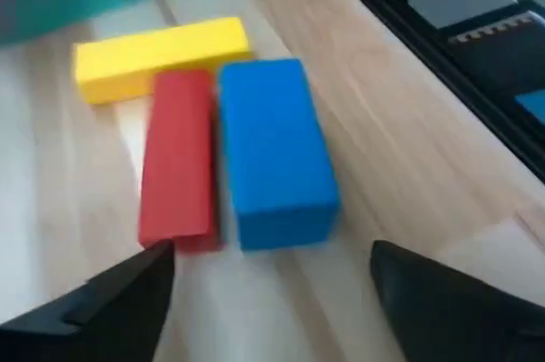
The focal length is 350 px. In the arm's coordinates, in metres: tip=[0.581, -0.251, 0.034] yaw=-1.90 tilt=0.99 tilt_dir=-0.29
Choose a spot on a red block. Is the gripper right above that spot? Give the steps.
Red block: at (177, 155)
Where the gripper would land: (276, 258)
Offset right in the image ≈ -0.032 m
Offset up in the image ≈ 0.035 m
Image right, in the arm's axes = (cos(yaw), sin(yaw)) = (cos(-1.90), sin(-1.90)) = (-0.323, -0.946)
Image up, in the arm's axes = (-sin(yaw), cos(yaw)) = (0.946, -0.323)
Move = offset right · image right + offset up · image up = -0.032 · (-0.323, -0.946) + 0.035 · (0.946, -0.323) = (0.043, 0.019) m
Target = tip + move = (0.581, -0.251) + (0.043, 0.019) = (0.624, -0.232) m
Length of the move = √(0.043² + 0.019²) = 0.047 m
Lined up (within 0.02 m)? 0.047 ≥ 0.02, so no
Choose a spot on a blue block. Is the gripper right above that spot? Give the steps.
Blue block: at (274, 151)
Where the gripper would land: (276, 258)
Offset right in the image ≈ 0.001 m
Offset up in the image ≈ 0.022 m
Image right, in the arm's axes = (cos(yaw), sin(yaw)) = (cos(-1.90), sin(-1.90)) = (-0.323, -0.946)
Image up, in the arm's axes = (-sin(yaw), cos(yaw)) = (0.946, -0.323)
Move = offset right · image right + offset up · image up = 0.001 · (-0.323, -0.946) + 0.022 · (0.946, -0.323) = (0.020, -0.008) m
Target = tip + move = (0.581, -0.251) + (0.020, -0.008) = (0.601, -0.259) m
Length of the move = √(0.020² + (-0.008)²) = 0.022 m
Lined up (within 0.02 m)? 0.022 ≥ 0.02, so no
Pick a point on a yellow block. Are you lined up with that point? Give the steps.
Yellow block: at (162, 57)
Where the gripper would land: (276, 258)
Offset right in the image ≈ -0.043 m
Offset up in the image ≈ 0.087 m
Image right, in the arm's axes = (cos(yaw), sin(yaw)) = (cos(-1.90), sin(-1.90)) = (-0.323, -0.946)
Image up, in the arm's axes = (-sin(yaw), cos(yaw)) = (0.946, -0.323)
Move = offset right · image right + offset up · image up = -0.043 · (-0.323, -0.946) + 0.087 · (0.946, -0.323) = (0.096, 0.013) m
Target = tip + move = (0.581, -0.251) + (0.096, 0.013) = (0.677, -0.238) m
Length of the move = √(0.096² + 0.013²) = 0.097 m
Lined up (within 0.02 m)? 0.097 ≥ 0.02, so no
